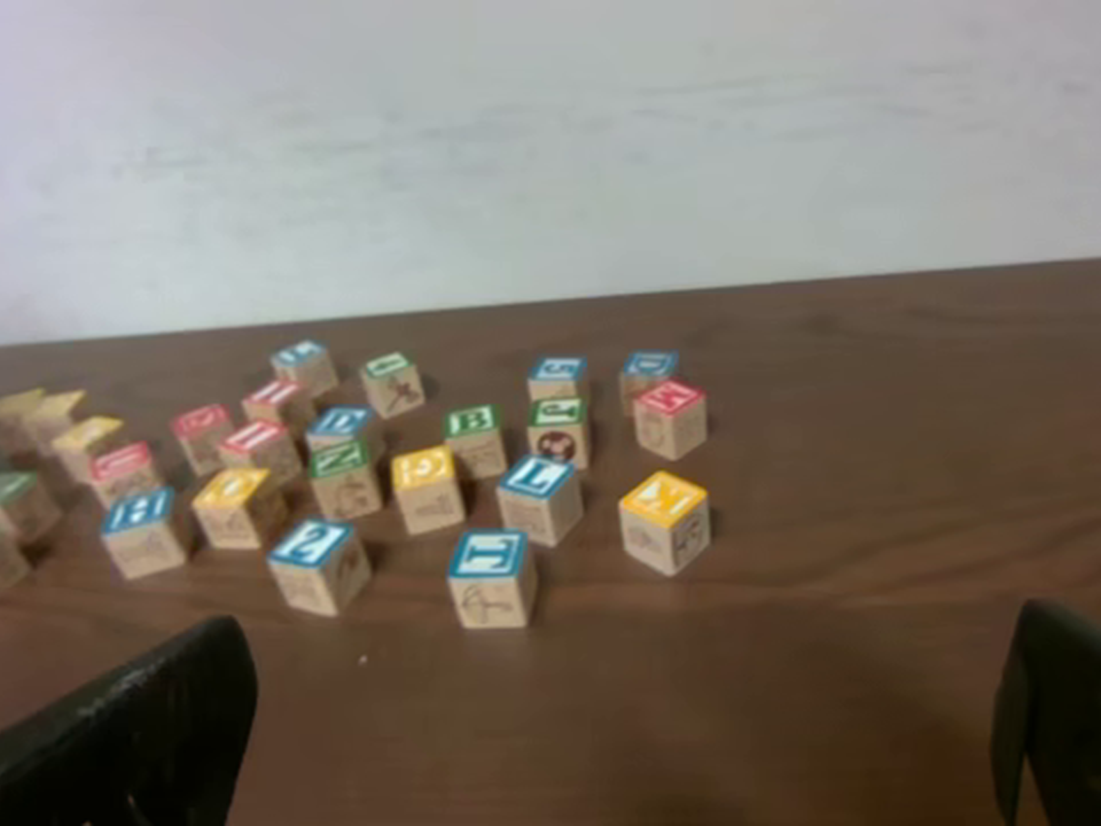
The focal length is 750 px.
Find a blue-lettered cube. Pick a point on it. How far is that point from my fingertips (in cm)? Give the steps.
Where the fingertips would meet: at (615, 682), depth ≈ 9.5 cm
Blue-lettered cube: at (315, 560), depth ≈ 32.6 cm
Ahead = object depth - fingertip depth = 32.6 - 9.5 = 23.1 cm
Right of the fingertips ≈ -13.2 cm
Down from the fingertips ≈ 3.2 cm
Distance = √(ahead² + right² + down²) = √(23.1² + (-13.2)² + 3.2²) = 26.8 cm
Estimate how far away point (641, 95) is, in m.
0.538
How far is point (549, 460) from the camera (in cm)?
37.3
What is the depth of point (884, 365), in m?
0.476
